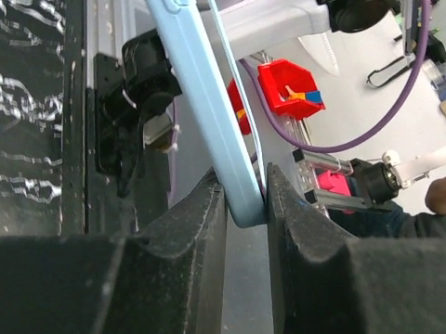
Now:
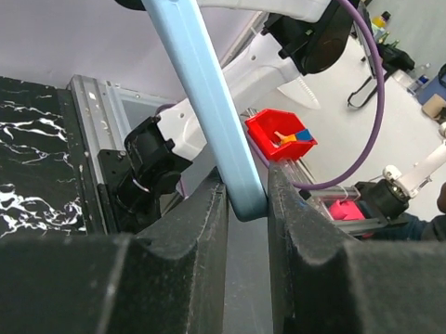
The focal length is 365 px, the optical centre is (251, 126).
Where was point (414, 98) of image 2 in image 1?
[436, 93]
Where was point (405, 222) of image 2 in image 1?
[389, 209]
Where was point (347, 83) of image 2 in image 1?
[373, 58]
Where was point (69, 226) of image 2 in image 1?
[45, 121]
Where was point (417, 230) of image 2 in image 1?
[399, 220]
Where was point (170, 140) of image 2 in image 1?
[170, 58]
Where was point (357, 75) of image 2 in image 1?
[385, 53]
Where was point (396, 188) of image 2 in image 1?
[390, 175]
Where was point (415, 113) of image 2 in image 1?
[432, 108]
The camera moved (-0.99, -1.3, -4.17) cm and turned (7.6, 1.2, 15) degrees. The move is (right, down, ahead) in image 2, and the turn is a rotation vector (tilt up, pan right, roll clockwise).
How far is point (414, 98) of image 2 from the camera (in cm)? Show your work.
In image 1: (436, 93)
Lens distortion: small
Corrected for the turn = (436, 93) rotated by (-7.6, -1.2, -15) degrees = (416, 96)
Shift in x = 416 − 414 = 2 px, too small to triangulate
Estimated depth ≈ 221.0 cm
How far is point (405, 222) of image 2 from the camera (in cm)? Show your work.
In image 1: (389, 209)
Lens distortion: small
Corrected for the turn = (389, 209) rotated by (-7.6, -1.2, -15) degrees = (408, 221)
Shift in x = 408 − 405 = 3 px, too small to triangulate
Estimated depth ≈ 106.6 cm
